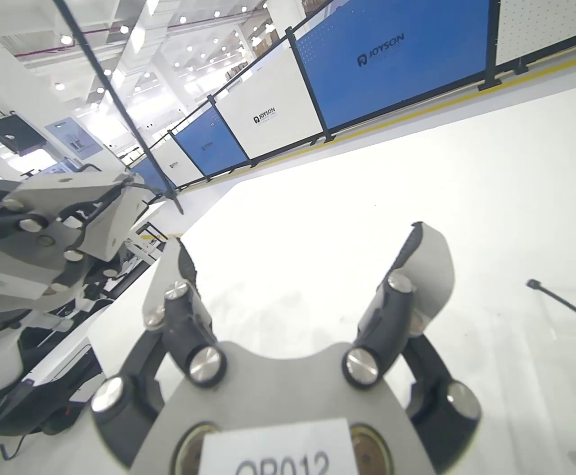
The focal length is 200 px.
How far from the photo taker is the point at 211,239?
1.526 feet

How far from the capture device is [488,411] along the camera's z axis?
0.402 feet

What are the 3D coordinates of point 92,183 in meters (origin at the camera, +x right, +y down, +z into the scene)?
(-0.116, -0.021, 0.111)

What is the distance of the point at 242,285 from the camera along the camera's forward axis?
1.032ft

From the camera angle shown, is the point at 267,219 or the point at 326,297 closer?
the point at 326,297

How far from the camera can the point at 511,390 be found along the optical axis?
124 mm

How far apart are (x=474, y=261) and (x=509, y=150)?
0.631 feet

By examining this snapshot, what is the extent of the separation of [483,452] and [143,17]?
5.749 m

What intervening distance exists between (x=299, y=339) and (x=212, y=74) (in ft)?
20.696

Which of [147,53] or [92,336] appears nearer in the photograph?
[92,336]

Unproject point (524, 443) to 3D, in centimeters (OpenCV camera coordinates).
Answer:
(12.1, 12.2, 10.7)

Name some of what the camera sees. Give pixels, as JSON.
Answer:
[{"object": "zip tie", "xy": [119, 107]}]

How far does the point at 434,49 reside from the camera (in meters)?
1.201

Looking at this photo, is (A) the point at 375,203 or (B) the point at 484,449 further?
(A) the point at 375,203

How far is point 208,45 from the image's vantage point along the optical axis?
179.51 inches

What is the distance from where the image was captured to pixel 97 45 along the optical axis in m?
3.521

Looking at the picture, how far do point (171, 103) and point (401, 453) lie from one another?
21.014ft

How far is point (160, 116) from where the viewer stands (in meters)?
4.791
